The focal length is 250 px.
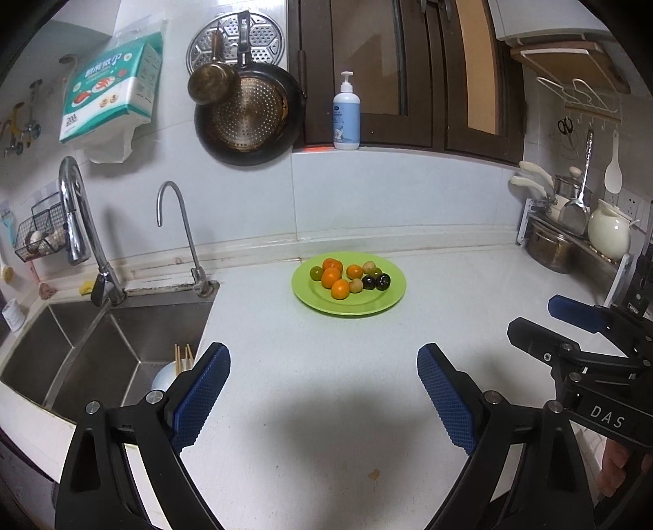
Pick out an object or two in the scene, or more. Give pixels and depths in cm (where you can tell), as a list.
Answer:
- green plate (359,304): 43.3 cm
- sink (102,347)

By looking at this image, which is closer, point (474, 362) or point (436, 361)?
point (436, 361)

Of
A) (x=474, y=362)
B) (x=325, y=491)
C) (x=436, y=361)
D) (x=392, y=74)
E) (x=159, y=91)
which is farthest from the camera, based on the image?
(x=392, y=74)

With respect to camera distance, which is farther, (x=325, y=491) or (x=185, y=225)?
(x=185, y=225)

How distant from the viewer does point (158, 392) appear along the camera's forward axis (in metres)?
0.070

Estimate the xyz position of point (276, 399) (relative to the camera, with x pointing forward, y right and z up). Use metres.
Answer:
(0.284, -0.059, -0.154)

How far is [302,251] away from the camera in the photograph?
58.9 cm

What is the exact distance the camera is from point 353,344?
36.3 cm

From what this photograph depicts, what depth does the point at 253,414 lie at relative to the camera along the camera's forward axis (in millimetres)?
264

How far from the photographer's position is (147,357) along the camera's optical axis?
1.809 feet

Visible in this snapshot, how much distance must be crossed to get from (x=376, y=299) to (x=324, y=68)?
53.2 centimetres

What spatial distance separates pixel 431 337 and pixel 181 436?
1.229ft

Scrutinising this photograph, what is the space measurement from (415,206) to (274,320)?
433mm

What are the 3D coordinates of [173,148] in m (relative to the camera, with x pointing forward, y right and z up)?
(0.425, -0.329, 0.279)

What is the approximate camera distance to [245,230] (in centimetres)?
55.7

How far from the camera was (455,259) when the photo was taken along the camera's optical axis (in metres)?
0.575

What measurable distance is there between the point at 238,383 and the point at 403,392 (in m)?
0.217

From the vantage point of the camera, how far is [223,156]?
44.0 cm
